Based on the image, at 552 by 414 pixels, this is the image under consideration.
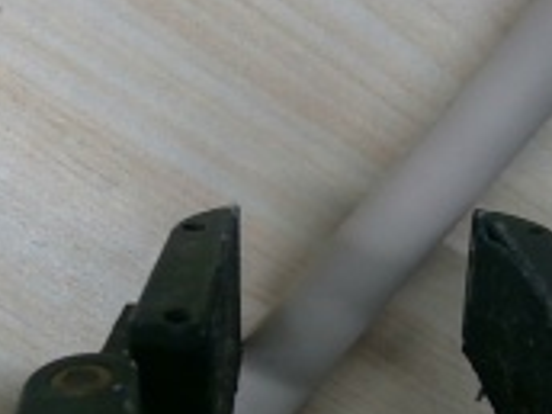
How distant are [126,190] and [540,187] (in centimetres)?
7.4

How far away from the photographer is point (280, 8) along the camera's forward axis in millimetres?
122

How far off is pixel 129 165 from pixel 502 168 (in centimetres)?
6.4

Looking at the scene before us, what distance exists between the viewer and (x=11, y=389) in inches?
5.19

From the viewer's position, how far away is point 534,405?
7.5cm

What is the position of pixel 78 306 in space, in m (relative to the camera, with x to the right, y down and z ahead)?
(-0.036, 0.018, 0.129)

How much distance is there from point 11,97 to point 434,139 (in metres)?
0.075

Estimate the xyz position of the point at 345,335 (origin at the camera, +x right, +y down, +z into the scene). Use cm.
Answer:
(1.1, 2.1, 11.1)

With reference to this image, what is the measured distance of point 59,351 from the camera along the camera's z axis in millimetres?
131

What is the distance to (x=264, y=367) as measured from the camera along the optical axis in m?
0.107

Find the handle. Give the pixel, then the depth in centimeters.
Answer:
[515, 101], 10.2 centimeters

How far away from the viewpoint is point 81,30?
0.125 metres

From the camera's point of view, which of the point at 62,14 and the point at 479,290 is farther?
the point at 62,14

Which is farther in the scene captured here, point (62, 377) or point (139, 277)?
point (139, 277)

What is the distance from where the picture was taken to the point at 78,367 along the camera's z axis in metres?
0.072

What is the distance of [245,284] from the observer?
0.376ft

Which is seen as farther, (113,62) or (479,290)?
(113,62)

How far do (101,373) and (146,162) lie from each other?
0.061 m
